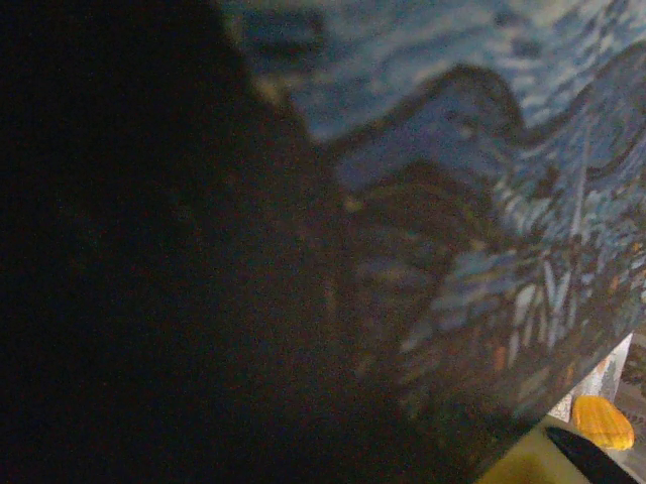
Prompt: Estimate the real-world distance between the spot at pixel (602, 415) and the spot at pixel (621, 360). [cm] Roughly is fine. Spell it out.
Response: fifteen centimetres

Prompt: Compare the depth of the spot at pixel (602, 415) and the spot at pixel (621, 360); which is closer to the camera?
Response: the spot at pixel (602, 415)

